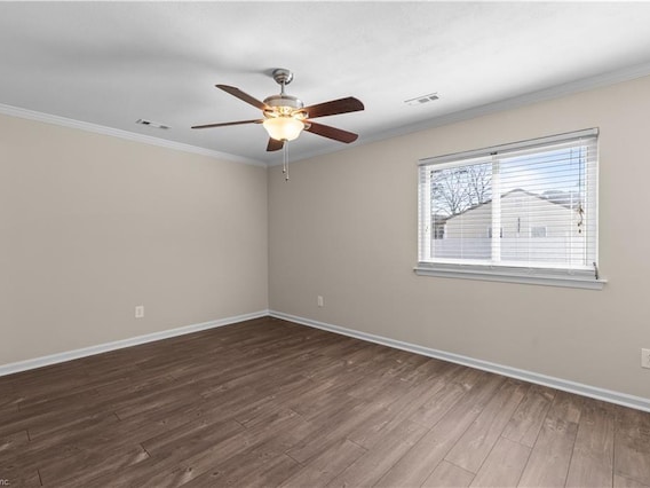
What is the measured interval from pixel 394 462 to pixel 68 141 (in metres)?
4.09

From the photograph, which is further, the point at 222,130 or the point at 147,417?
the point at 222,130

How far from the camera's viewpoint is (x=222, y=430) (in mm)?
2217

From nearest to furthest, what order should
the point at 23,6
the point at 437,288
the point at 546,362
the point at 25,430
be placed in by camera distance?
the point at 23,6
the point at 25,430
the point at 546,362
the point at 437,288

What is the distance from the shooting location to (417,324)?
358 cm

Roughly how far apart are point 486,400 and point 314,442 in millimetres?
1382

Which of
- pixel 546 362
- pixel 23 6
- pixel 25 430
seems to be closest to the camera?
pixel 23 6

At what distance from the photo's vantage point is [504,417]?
2.28 metres

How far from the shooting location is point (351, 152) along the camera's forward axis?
4182 mm

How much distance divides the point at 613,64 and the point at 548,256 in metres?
1.44

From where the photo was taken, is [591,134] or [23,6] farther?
[591,134]

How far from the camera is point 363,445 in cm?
203

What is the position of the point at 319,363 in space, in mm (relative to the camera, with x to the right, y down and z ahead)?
(-46, 1188, 3344)

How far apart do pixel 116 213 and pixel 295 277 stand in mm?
2346

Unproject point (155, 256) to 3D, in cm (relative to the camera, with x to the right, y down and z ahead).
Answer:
(-205, 15, 415)

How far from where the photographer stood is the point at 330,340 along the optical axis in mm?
4055

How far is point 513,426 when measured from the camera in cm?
216

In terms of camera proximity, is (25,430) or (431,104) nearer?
(25,430)

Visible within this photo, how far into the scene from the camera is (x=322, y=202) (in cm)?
454

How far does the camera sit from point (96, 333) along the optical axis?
3711 mm

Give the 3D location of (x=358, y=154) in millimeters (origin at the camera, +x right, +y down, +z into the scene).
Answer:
(419, -1099, 4101)

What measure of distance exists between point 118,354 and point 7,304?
1.06 metres

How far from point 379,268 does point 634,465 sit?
101 inches
